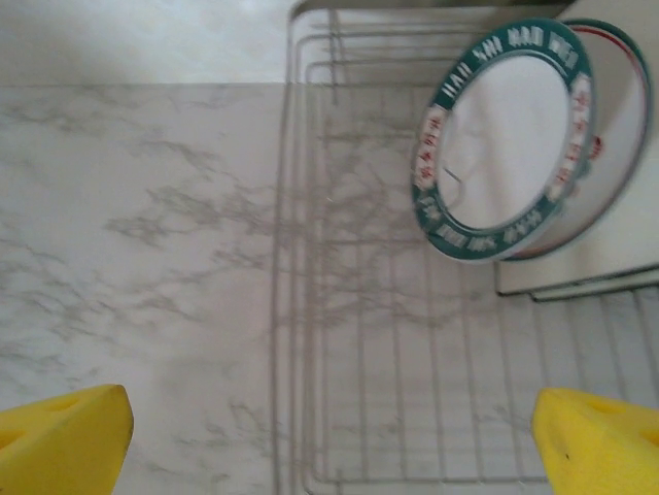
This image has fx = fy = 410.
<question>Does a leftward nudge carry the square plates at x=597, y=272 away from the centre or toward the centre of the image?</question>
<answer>Toward the centre.</answer>
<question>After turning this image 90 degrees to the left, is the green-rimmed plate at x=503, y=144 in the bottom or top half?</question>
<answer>Top.</answer>
